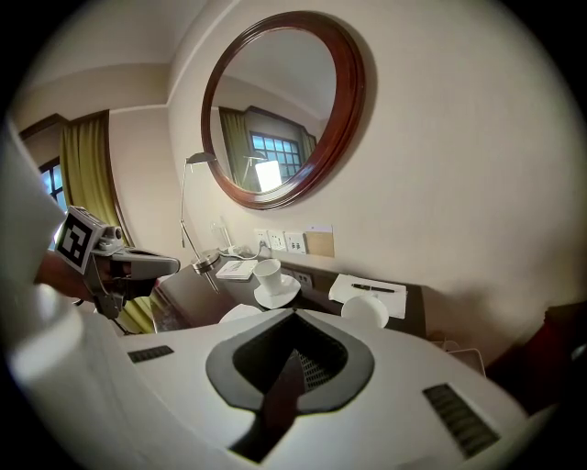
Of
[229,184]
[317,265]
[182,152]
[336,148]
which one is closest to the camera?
[336,148]

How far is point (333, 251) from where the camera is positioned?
0.45m

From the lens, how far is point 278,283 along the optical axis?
0.39 metres

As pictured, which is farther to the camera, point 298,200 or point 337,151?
point 298,200

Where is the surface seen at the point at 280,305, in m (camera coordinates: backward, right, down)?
(-0.365, -0.045, 0.193)

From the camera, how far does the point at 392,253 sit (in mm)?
340

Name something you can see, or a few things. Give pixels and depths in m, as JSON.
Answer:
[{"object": "lone cup", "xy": [365, 311], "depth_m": 0.230}]

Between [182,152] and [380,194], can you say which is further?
[182,152]

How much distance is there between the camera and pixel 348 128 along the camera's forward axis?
0.865 feet

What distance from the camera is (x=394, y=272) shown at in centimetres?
35.3

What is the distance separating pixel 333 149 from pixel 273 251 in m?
0.48

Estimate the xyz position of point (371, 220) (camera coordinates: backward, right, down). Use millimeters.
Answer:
(-344, 201, -43)

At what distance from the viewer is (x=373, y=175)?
0.971 feet

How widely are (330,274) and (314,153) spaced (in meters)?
0.39

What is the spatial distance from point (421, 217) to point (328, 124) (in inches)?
12.64

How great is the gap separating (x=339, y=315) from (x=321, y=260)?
21.5 cm

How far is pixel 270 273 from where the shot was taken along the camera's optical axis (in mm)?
426

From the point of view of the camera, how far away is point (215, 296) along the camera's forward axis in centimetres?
45.4
